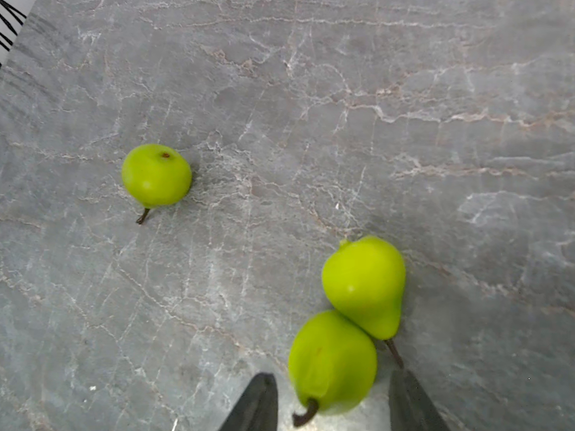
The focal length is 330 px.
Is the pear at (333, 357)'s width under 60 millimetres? yes
